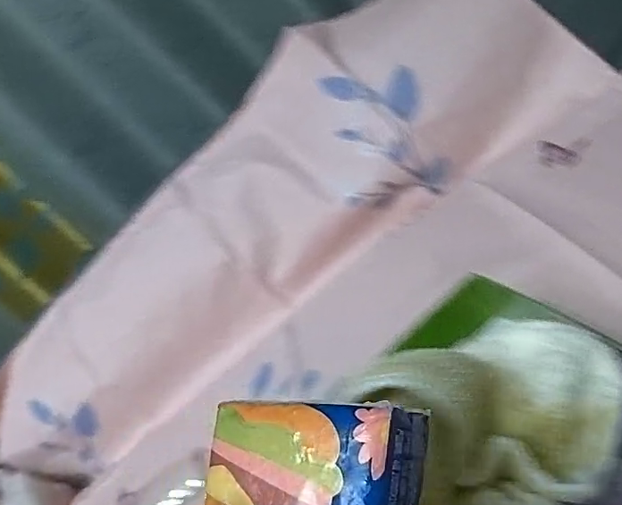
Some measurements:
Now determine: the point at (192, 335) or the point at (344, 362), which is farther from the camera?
The point at (192, 335)

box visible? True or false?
True

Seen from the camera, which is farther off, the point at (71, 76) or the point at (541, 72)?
The point at (71, 76)

